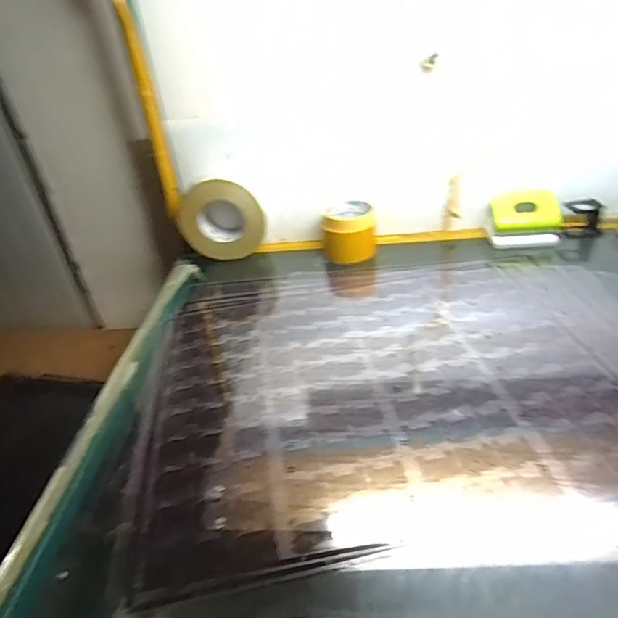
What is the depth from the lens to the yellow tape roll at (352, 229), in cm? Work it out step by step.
Opposite edges: (349, 200), (348, 264)
Real size across the line of sight ≈ 10.8 cm
Apparent size = √((349 − 348)² + (264 − 200)²) = 64 px
Focal length ≈ 460 px
Distance = focal length × real size ÷ apparent size = 460 × 10.8 ÷ 64 = 77.6 cm
